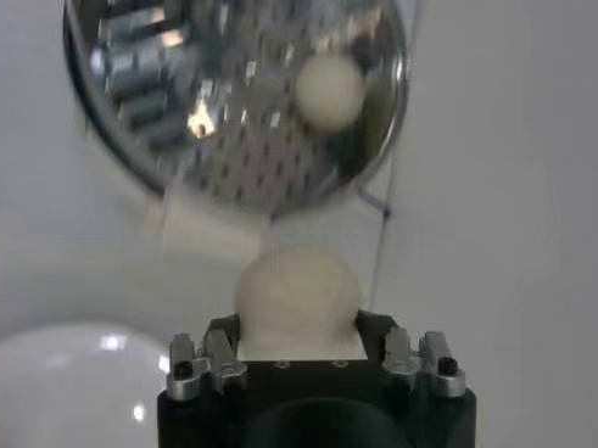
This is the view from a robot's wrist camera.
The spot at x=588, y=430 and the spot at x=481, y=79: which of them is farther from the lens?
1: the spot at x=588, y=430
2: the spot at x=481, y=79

2

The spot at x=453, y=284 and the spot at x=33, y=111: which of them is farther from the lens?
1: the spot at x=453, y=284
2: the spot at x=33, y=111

1

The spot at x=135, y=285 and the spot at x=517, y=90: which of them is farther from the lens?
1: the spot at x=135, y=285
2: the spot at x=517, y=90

2

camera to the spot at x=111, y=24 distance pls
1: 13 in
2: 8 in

1

